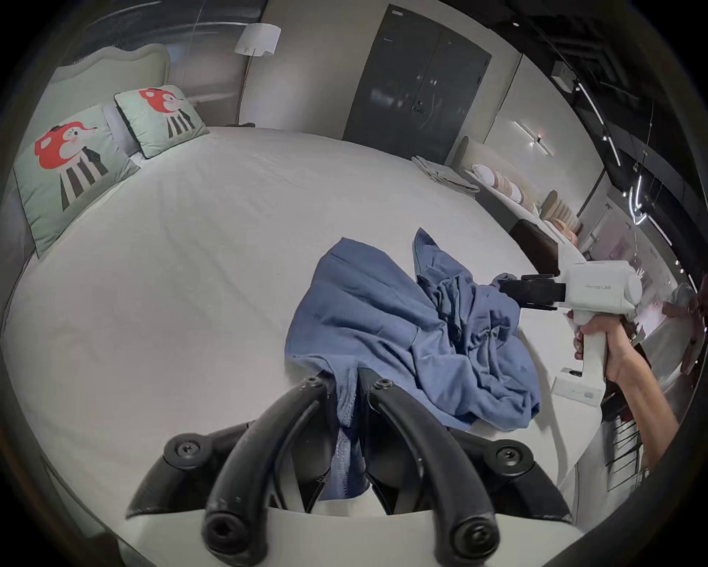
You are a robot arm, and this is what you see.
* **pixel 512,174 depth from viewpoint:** 2275 millimetres.
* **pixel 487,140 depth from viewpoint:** 2134 millimetres.
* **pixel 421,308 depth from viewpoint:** 254 millimetres.
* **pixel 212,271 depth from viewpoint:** 220 millimetres.
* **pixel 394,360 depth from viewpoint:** 196 millimetres.
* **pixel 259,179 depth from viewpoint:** 411 millimetres.
